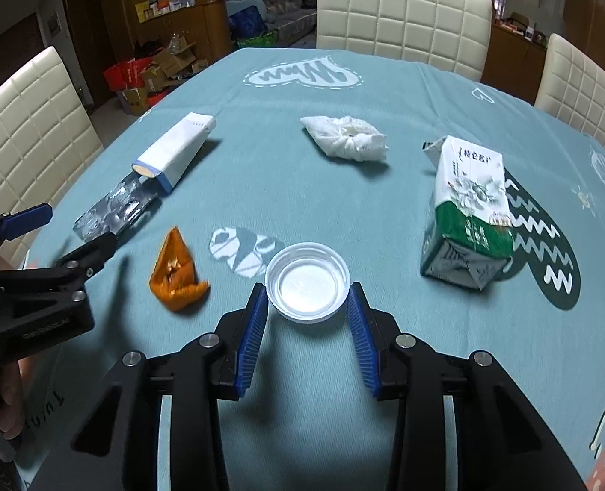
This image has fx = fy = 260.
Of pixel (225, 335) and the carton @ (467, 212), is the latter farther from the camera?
yep

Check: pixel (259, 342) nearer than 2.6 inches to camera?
nope

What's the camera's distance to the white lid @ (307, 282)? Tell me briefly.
Depth: 5.2 inches.

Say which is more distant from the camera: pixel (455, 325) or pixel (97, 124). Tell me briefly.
Pixel (97, 124) is deeper.

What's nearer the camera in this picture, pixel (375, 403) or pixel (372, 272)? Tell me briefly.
The nearer one is pixel (375, 403).

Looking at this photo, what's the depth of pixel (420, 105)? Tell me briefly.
Pixel (420, 105) sits about 10.4 inches away.

